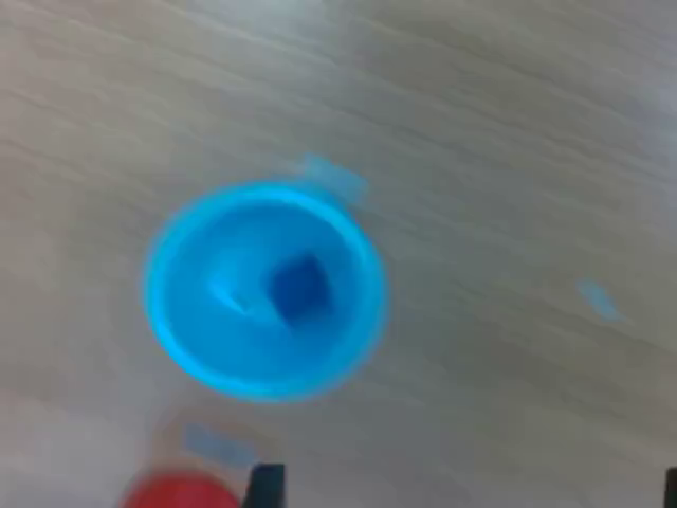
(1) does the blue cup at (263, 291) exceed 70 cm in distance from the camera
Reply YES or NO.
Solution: NO.
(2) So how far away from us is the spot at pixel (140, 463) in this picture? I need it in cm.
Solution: 39.4 cm.
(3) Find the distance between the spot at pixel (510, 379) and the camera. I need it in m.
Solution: 0.370 m.
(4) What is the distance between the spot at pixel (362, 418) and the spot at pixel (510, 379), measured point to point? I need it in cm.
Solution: 8.8 cm.
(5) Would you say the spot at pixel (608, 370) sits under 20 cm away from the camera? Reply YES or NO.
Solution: NO.
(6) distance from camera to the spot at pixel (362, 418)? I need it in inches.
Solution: 15.0 in.
